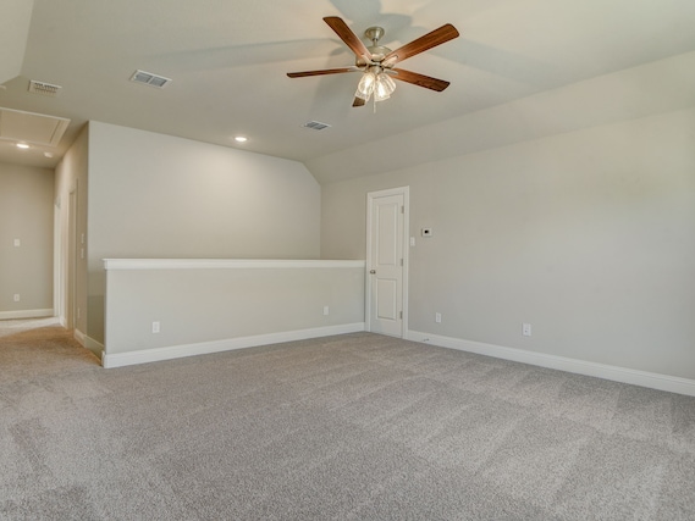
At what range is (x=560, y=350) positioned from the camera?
4.18 m

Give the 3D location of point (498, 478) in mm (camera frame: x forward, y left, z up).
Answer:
(2074, -765, -1110)

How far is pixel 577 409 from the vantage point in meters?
3.09

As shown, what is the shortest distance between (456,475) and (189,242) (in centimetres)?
437

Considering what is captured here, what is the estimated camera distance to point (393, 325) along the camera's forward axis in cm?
578

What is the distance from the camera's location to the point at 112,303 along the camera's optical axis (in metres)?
3.90

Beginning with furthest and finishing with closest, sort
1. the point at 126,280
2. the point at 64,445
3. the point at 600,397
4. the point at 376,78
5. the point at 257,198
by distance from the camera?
the point at 257,198, the point at 126,280, the point at 600,397, the point at 376,78, the point at 64,445

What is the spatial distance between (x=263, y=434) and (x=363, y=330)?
3.76 metres

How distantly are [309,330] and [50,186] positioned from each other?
5703 mm

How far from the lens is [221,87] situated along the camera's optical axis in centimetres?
361

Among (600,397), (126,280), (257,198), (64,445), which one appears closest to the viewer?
(64,445)

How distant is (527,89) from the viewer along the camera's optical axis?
3.68 meters

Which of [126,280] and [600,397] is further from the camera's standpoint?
[126,280]

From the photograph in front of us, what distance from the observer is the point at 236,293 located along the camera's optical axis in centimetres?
482

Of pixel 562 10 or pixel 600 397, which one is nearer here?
pixel 562 10

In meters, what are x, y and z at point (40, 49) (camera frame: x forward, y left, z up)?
(2.89, 2.29, 1.58)

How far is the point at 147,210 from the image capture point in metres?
4.86

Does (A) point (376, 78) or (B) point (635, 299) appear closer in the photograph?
(A) point (376, 78)

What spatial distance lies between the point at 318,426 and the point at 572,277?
9.76 ft

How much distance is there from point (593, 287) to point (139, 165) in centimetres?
517

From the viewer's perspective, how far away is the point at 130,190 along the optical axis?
4.72 meters

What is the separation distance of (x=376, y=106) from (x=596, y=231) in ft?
8.06

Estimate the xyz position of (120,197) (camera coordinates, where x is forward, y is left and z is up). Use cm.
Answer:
(465, 270, 75)
